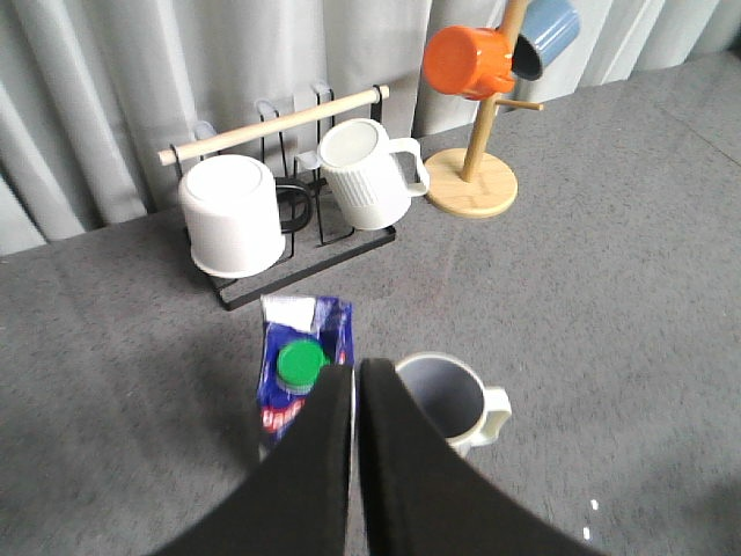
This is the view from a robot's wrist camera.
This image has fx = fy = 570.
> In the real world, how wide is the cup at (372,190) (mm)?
102mm or so.
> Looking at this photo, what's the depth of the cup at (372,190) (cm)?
I'd estimate 59.1cm.
